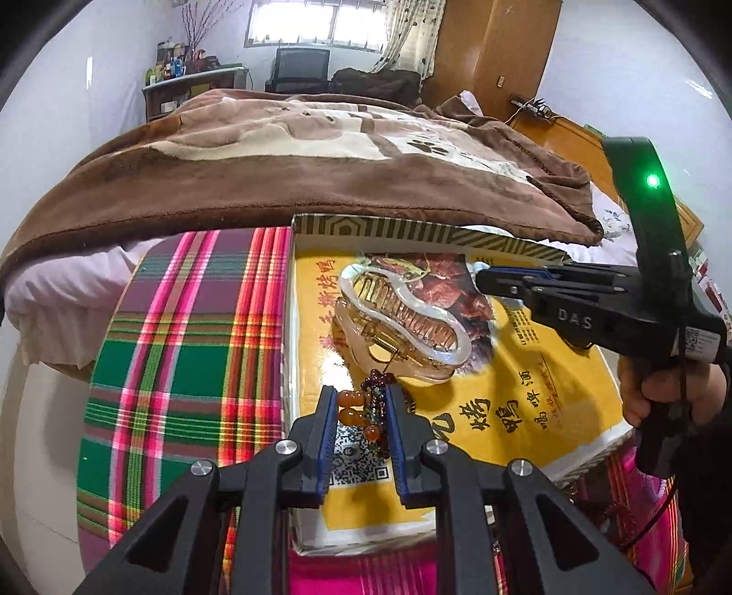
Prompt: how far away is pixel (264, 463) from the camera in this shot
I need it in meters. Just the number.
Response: 0.070

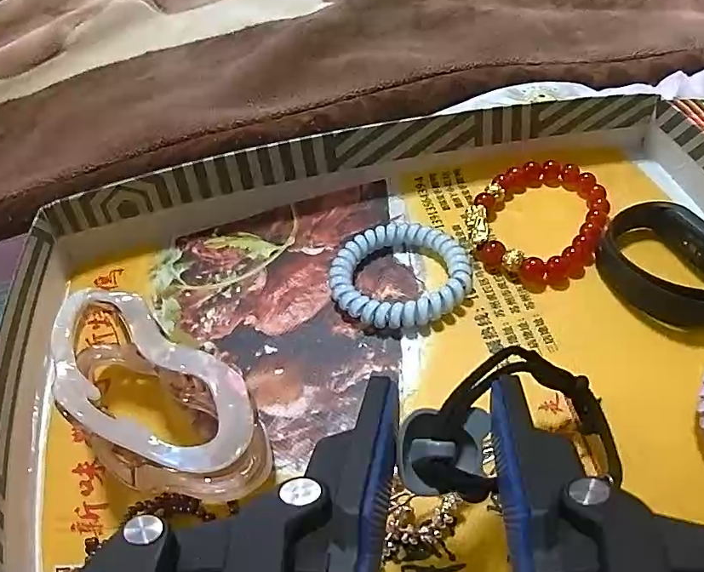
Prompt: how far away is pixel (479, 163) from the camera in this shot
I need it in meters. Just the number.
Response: 0.247

